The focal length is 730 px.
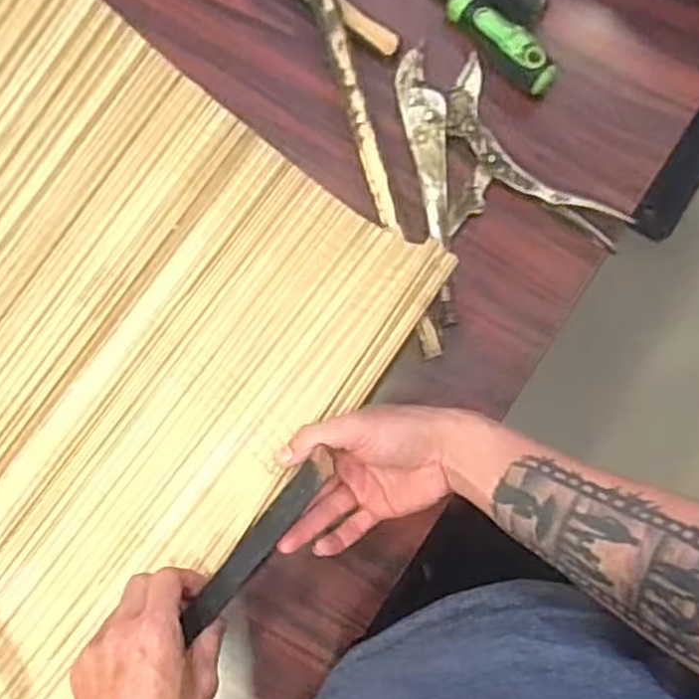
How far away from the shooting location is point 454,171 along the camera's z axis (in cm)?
62.6

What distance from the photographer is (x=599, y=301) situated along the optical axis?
143.2 cm

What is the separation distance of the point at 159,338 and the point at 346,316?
16.4cm

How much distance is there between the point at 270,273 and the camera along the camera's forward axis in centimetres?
62.1

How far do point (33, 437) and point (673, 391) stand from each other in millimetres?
1173

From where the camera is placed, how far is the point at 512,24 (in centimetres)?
61.9

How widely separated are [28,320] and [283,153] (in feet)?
0.848

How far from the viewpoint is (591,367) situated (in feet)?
4.668

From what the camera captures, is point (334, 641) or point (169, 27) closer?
point (334, 641)

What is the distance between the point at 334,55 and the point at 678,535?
446 mm

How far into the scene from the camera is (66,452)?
0.598 metres

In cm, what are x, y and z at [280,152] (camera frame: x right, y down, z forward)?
(-5.9, -15.8, 63.6)

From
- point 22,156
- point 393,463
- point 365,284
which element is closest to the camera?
point 393,463

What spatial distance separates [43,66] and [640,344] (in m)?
1.136

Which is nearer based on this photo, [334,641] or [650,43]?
[334,641]

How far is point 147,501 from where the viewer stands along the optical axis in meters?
0.569

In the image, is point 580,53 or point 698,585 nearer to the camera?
point 698,585

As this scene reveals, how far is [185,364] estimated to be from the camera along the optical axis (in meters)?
0.607

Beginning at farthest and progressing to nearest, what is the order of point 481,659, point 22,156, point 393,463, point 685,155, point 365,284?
point 685,155 > point 22,156 > point 365,284 > point 393,463 > point 481,659

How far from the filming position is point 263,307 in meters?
0.615

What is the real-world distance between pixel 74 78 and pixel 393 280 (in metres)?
0.330

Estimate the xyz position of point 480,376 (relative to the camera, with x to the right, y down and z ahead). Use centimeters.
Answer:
(10.9, 2.7, 62.2)

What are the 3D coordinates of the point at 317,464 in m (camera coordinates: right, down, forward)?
(-0.021, 0.075, 0.453)
